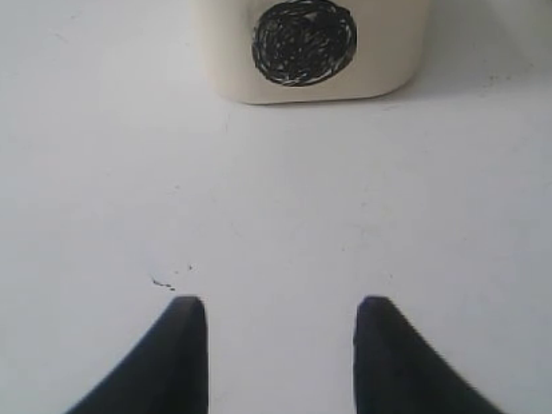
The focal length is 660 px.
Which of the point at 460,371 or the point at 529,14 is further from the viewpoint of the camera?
the point at 529,14

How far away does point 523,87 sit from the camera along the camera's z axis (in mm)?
418

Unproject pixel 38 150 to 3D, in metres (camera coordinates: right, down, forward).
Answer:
(-0.146, -0.035, 0.403)

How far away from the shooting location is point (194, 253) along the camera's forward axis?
12.63 inches

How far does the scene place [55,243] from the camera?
333mm

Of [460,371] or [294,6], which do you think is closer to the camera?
[460,371]

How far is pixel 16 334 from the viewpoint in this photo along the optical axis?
288 millimetres

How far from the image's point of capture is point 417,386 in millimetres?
98

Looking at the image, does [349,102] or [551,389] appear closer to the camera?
[551,389]

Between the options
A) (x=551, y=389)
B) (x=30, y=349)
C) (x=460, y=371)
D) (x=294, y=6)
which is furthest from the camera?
(x=294, y=6)

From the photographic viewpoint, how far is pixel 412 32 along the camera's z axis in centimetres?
38.2

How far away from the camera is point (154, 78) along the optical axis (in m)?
0.47

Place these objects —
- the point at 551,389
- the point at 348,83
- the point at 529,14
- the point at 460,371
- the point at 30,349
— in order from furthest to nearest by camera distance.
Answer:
the point at 529,14, the point at 348,83, the point at 30,349, the point at 551,389, the point at 460,371

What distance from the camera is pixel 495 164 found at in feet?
1.18

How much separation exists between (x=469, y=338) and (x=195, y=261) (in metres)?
0.13

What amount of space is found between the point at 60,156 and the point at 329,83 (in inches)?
6.63

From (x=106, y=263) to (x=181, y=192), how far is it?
62mm

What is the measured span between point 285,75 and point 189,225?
0.376ft

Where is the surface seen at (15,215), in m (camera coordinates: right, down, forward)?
(-0.139, 0.004, 0.353)

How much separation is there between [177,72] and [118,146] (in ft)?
0.32

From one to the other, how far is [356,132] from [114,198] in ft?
0.48

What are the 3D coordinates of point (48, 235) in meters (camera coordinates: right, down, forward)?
(-0.116, 0.014, 0.338)

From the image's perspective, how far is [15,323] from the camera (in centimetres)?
29.2
